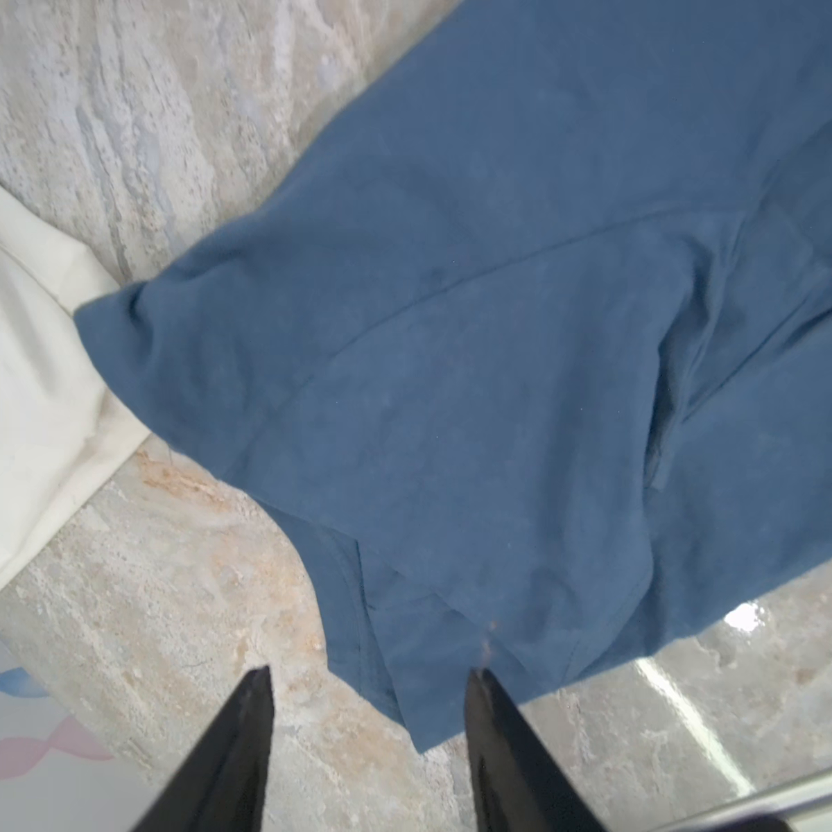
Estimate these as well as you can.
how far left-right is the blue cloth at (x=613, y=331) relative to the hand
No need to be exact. 4 inches right.
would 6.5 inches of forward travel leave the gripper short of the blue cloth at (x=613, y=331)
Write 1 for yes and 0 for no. 0
